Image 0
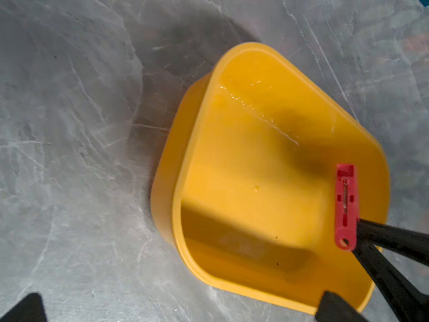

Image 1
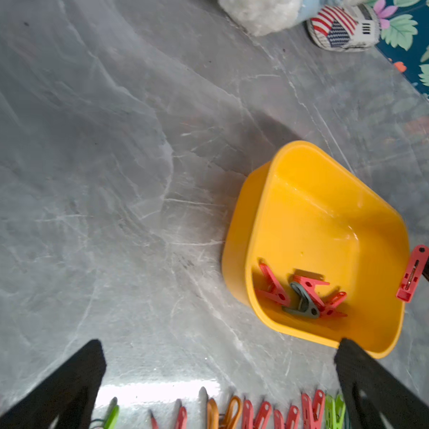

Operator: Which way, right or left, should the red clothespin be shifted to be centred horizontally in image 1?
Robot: Left.
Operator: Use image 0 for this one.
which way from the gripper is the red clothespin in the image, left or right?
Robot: Right.
